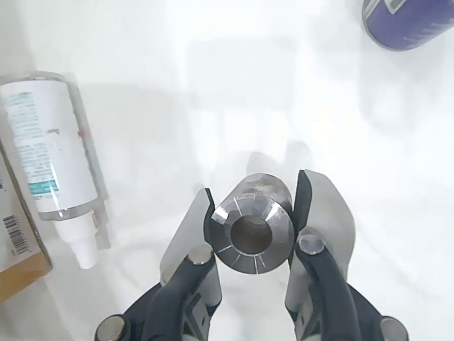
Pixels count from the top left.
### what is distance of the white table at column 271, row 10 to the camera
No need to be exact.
Roughly 14cm.

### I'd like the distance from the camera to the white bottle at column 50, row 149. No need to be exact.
Roughly 16cm.

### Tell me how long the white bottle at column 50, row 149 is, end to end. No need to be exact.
Roughly 14cm.

